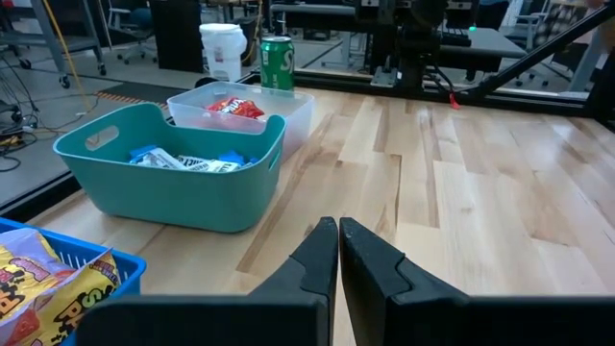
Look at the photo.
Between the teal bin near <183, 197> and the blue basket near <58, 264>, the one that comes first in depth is the blue basket.
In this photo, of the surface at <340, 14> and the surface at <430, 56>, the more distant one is the surface at <340, 14>.
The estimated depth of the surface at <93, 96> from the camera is 326.9 centimetres.
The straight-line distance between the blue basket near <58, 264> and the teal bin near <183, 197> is 9.7 centimetres.
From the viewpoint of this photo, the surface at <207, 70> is 408.9 centimetres away.
